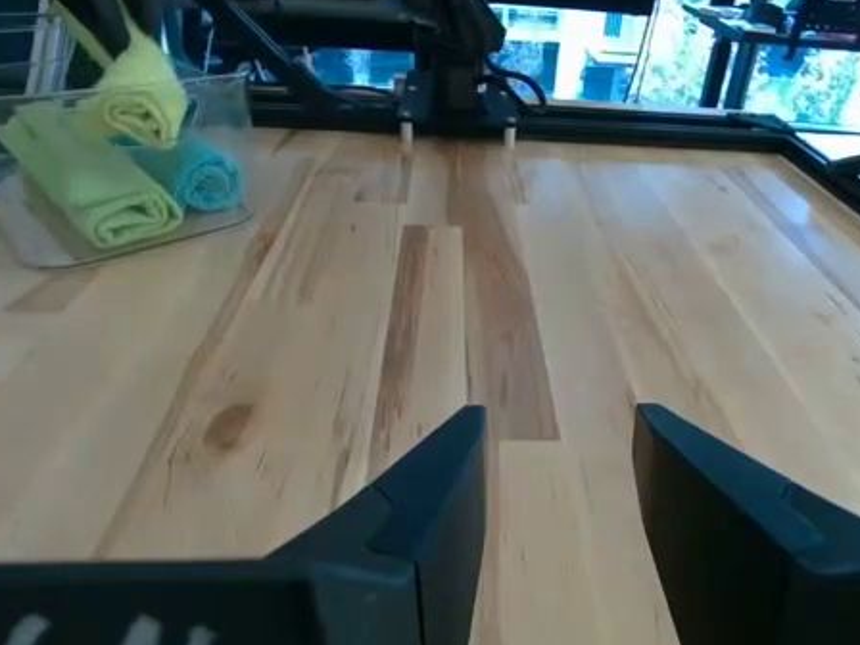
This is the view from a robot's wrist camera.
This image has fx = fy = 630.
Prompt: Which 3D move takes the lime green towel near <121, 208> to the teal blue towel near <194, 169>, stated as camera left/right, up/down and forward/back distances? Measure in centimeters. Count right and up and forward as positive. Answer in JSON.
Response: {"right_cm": 2.6, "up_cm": 3.5, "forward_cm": 4.2}

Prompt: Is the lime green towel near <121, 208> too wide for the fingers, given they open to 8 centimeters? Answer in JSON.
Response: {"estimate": false}

